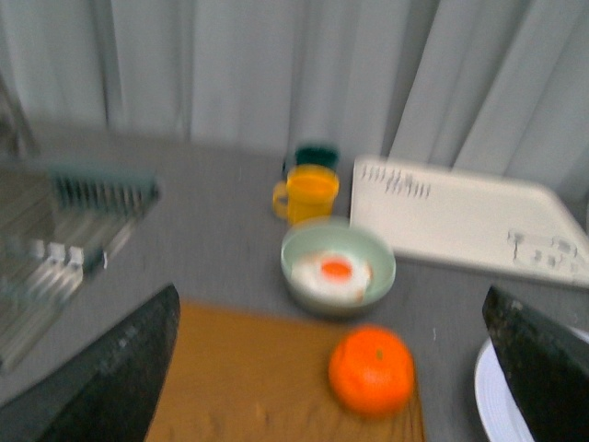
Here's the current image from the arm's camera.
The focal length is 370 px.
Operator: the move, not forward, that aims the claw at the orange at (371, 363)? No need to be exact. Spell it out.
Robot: right by six centimetres; down by nineteen centimetres
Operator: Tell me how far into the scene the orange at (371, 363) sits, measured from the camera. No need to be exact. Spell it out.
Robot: thirty-one centimetres
